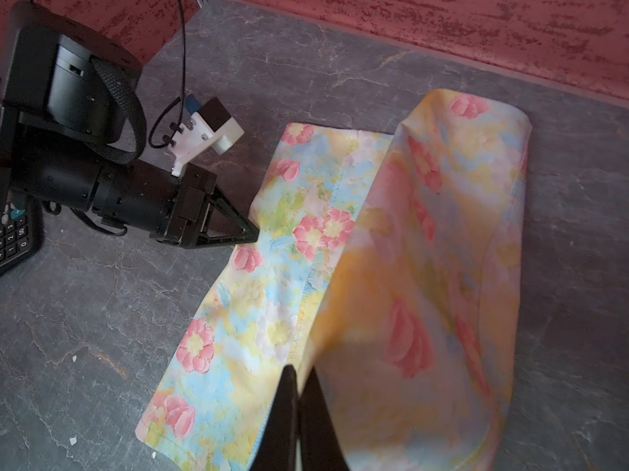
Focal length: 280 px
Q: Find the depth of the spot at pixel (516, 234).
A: About 0.26 m.
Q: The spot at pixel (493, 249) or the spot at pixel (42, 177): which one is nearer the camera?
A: Pretty sure it's the spot at pixel (42, 177).
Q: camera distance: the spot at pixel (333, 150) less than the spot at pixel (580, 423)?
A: No
